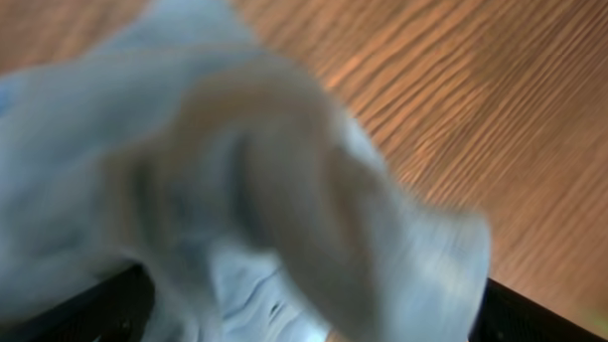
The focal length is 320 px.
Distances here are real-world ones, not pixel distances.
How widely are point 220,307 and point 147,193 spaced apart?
0.221 feet

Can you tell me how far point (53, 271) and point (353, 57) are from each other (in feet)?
0.546

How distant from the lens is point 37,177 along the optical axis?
0.135 metres

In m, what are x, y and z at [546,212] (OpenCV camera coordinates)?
(0.162, 0.027, 0.210)

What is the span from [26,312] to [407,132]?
0.647 ft

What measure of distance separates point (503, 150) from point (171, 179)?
18.5cm

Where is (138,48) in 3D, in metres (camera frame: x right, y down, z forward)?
(-0.070, -0.052, 0.137)

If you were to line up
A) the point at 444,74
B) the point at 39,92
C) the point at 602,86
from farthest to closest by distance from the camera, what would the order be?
the point at 602,86 → the point at 444,74 → the point at 39,92

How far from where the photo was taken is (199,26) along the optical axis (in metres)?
0.140

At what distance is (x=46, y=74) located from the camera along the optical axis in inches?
5.17

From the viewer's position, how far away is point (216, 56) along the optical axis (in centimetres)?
14.5

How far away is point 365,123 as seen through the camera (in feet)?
0.549

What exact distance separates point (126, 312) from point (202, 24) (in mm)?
115

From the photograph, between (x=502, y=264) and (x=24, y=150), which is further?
(x=502, y=264)

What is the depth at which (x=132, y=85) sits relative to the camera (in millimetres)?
138

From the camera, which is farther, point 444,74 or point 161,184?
point 444,74

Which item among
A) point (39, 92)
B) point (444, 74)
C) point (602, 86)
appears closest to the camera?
point (39, 92)

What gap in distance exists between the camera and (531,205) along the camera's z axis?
0.673 feet

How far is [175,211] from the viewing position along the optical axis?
0.143 m

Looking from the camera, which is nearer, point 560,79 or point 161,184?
point 161,184

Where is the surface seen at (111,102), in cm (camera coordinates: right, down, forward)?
(-8.1, -2.9, 13.7)

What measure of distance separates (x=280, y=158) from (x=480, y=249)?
5.75 inches

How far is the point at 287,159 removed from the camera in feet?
0.491
